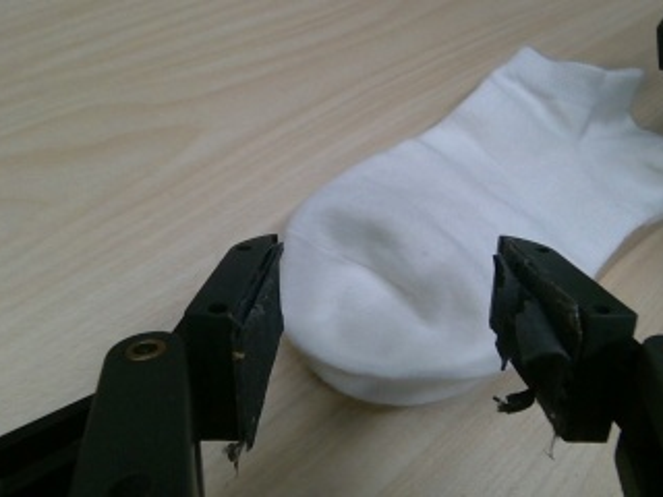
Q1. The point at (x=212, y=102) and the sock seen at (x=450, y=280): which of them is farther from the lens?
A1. The point at (x=212, y=102) is deeper.

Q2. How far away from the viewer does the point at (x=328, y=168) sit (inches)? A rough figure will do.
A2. Somewhere near 7 in.

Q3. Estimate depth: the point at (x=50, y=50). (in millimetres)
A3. It's about 178 mm away.

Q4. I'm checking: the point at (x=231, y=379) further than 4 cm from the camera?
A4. Yes.

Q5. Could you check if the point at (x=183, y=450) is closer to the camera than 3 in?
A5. Yes.

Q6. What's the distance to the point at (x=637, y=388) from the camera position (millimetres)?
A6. 66 mm from the camera.

